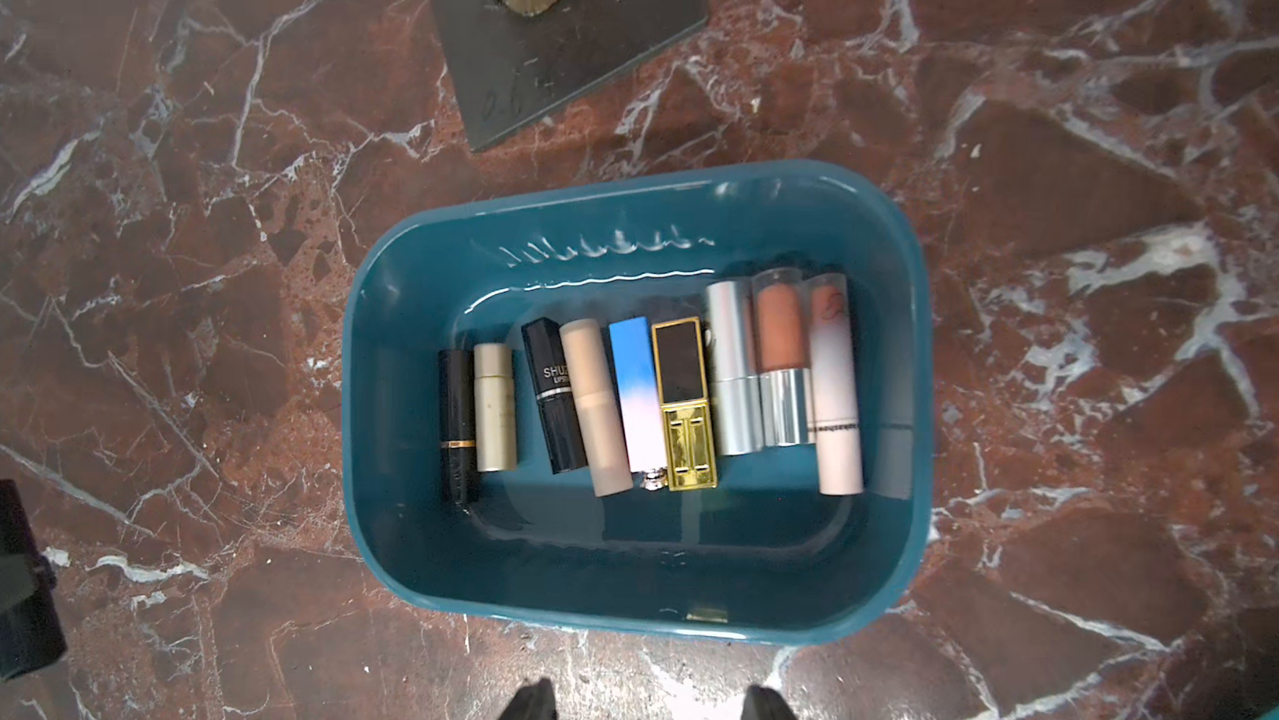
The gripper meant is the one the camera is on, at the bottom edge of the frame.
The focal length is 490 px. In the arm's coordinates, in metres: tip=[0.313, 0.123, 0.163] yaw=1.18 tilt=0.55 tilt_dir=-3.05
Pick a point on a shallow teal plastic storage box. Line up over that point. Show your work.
Shallow teal plastic storage box: pixel (763, 559)
Where the gripper would land: (730, 542)
Error right in the picture ~ 0.016 m
Error up in the picture ~ -0.007 m
Picture right, in the arm's axes = (cos(yaw), sin(yaw)) = (cos(1.18), sin(1.18)) = (0.381, 0.925)
Picture up, in the arm's axes = (-sin(yaw), cos(yaw)) = (-0.925, 0.381)
Move = error right * picture right + error up * picture up = 0.016 * (0.381, 0.925) + (-0.007) * (-0.925, 0.381) = (0.013, 0.012) m
New position = tip + move = (0.313, 0.123) + (0.013, 0.012) = (0.326, 0.135) m
Distance to move = sqrt(0.013**2 + 0.012**2) = 0.018 m
Already lined up (within 0.02 m)? 0.018 < 0.02, so yes
